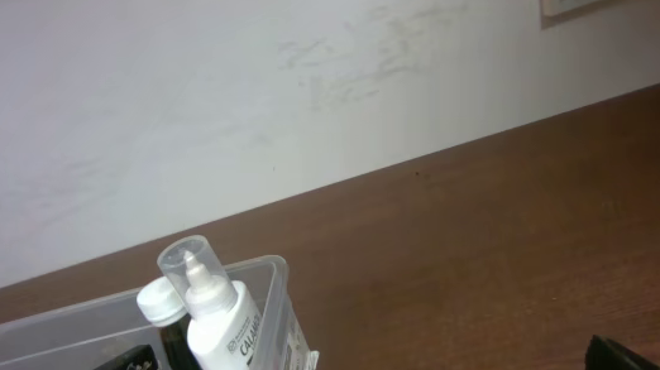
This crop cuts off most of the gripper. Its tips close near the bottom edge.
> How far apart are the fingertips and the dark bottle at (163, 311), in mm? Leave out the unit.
205
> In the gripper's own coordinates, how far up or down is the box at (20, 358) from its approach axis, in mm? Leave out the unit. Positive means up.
-172
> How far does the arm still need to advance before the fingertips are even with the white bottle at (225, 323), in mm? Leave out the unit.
124
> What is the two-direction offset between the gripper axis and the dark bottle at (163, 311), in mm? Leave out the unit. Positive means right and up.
-122, -90
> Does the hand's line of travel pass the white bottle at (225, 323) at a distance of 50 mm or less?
no
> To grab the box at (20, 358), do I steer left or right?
left
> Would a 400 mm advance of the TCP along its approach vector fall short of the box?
no
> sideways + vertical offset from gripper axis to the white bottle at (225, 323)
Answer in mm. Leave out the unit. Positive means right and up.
-78, -89
